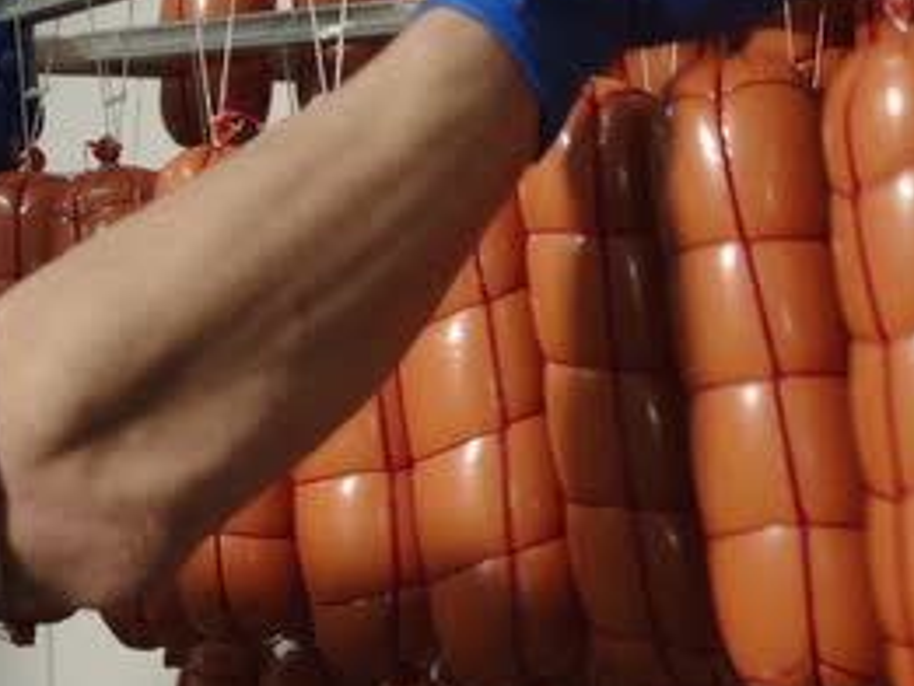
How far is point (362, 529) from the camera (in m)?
1.129
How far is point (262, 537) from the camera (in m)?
1.195
